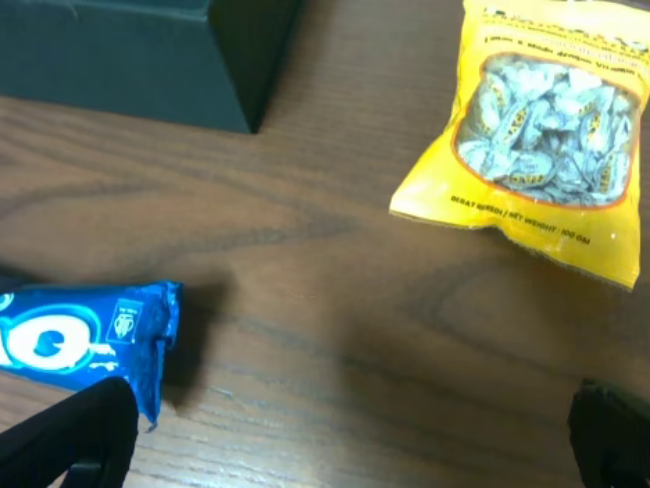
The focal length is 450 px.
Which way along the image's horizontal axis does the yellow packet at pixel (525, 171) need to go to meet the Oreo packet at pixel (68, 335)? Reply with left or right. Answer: left
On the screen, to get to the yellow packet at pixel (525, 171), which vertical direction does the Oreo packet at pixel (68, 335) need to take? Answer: up
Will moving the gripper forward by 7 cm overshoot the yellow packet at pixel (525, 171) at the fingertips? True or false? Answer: false
